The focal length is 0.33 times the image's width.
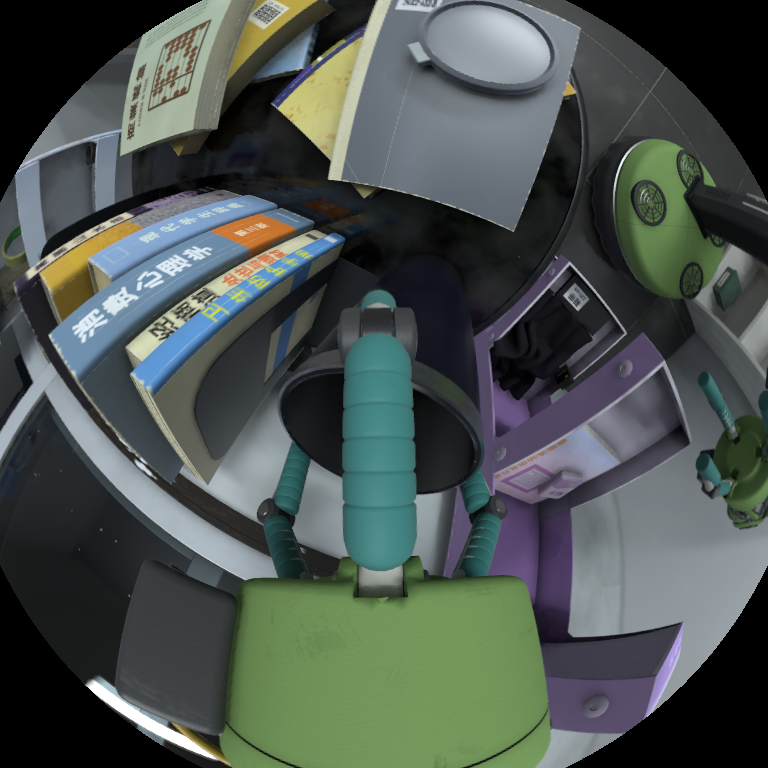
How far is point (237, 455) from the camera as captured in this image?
31.3 centimetres

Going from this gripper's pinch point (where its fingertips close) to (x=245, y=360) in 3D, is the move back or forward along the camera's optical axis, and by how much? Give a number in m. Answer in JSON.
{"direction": "forward", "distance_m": 0.028}

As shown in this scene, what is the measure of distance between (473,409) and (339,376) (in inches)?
3.99

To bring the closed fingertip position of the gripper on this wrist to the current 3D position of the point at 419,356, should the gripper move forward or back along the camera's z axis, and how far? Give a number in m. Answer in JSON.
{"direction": "back", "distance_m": 0.043}

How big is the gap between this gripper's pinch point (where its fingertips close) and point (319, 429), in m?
0.040

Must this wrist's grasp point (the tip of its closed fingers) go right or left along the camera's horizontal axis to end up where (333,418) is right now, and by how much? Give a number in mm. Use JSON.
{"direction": "left", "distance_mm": 30}

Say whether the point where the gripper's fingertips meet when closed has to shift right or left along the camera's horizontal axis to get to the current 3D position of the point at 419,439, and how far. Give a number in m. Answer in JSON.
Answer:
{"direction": "right", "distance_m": 0.025}

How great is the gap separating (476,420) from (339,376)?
0.103 meters

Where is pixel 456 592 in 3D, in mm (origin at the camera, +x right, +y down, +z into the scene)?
(12, 35, 32)

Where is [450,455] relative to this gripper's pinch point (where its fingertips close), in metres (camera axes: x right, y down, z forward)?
(0.038, 0.026, 0.002)

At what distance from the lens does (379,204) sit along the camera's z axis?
197 millimetres

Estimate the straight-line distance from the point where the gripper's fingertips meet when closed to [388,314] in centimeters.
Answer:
8.5

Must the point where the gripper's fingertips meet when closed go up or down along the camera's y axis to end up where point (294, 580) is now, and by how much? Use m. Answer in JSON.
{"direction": "down", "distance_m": 0.022}

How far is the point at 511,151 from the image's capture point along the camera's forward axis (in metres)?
0.112

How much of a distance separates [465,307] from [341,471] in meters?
0.130

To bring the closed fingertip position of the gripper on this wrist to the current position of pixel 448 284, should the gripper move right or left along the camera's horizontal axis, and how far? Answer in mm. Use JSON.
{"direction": "right", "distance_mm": 45}

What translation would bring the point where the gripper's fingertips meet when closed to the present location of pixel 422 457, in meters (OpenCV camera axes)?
(0.025, 0.031, 0.018)

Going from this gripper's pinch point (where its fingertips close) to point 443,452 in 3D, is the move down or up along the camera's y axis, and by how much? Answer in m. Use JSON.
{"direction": "down", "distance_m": 0.026}

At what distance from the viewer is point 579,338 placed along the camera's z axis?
460 millimetres

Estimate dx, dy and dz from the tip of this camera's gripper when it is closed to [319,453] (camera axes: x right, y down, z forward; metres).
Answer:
(-0.035, 0.027, 0.009)
